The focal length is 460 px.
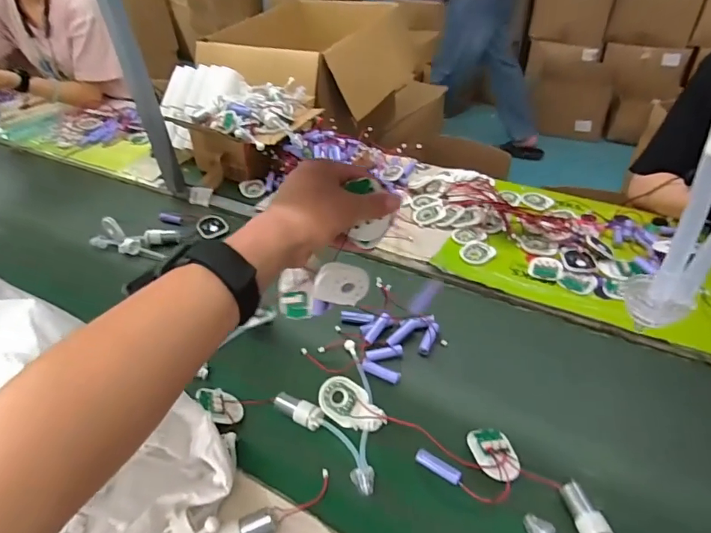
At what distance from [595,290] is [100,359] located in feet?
2.226

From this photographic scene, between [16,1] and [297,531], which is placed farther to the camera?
[16,1]

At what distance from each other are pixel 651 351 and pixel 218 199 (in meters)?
0.845

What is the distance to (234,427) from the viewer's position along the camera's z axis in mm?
550

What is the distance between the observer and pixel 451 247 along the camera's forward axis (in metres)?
0.799

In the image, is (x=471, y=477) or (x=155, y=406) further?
(x=471, y=477)

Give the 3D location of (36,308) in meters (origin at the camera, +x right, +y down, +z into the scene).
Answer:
(-0.308, 0.040, 0.448)

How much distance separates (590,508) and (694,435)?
0.245 m

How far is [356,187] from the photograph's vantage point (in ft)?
1.436

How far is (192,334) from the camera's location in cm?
28.5

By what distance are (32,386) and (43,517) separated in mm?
62

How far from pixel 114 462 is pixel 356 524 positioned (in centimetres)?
30.4

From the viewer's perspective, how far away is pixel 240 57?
4.549 feet

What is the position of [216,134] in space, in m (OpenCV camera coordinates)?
(-0.297, -0.282, 0.988)

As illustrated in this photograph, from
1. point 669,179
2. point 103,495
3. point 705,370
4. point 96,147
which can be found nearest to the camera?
point 103,495

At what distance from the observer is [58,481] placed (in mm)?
227

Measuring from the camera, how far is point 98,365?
0.247 meters

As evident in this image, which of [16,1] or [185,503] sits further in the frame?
[16,1]

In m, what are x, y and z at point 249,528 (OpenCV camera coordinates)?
(-0.101, 0.249, 0.442)

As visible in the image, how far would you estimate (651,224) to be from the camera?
837 mm

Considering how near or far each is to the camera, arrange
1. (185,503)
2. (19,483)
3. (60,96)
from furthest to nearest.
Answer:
(60,96) → (185,503) → (19,483)

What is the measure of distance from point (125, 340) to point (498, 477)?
15.44 inches

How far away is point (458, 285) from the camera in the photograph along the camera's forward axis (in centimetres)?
74.5
